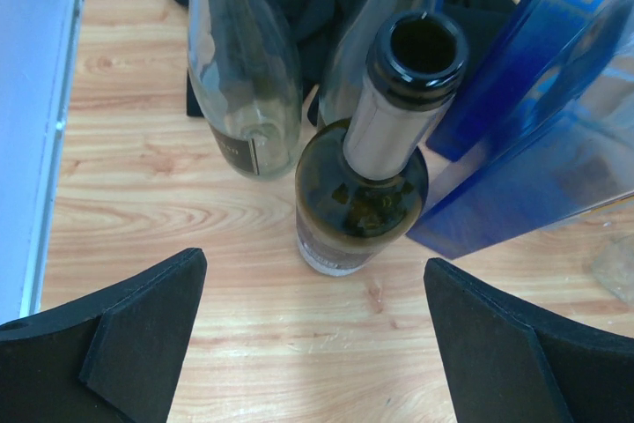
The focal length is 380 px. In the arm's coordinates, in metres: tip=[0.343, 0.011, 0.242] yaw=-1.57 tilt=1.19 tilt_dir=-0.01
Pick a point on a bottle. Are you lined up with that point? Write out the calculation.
Bottle: pixel (242, 53)
Spot straight below the gripper: (310, 308)
Gap right in the image ≈ -0.045 m
Gap up in the image ≈ 0.134 m
Image right, in the arm's axes = (cos(yaw), sin(yaw)) = (cos(-1.57), sin(-1.57)) = (0.001, -1.000)
Image up, in the arm's axes = (-sin(yaw), cos(yaw)) = (1.000, 0.001)
Move = gap right * image right + gap up * image up = -0.045 * (0.001, -1.000) + 0.134 * (1.000, 0.001) = (0.134, 0.045) m
New position = tip + move = (0.343, 0.011) + (0.134, 0.045) = (0.477, 0.056) m
Distance to move = sqrt(0.134^2 + 0.045^2) = 0.141 m
Lined up (within 0.02 m)? 0.141 >= 0.02, so no
